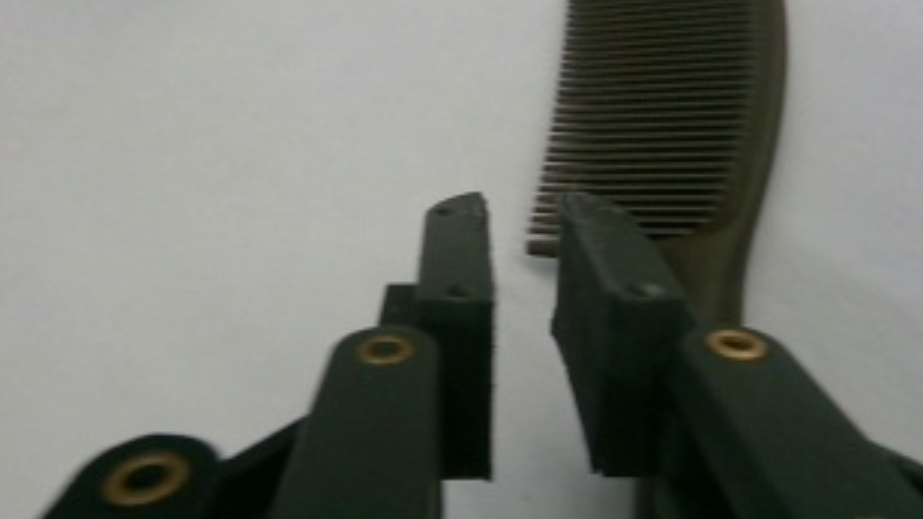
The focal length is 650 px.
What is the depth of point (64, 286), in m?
0.178
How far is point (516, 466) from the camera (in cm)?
13.4
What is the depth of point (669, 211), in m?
0.140
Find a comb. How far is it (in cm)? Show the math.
Pixel: (672, 70)
Edge pixels: (559, 89), (779, 120)
Span in the image = sqrt((779 - 559)**2 + (120 - 89)**2) = 222 px
Physical span ~ 5.1 cm
Depth = focal length * physical span / span in the image = 650 * 5.1 / 222 = 14.9 cm
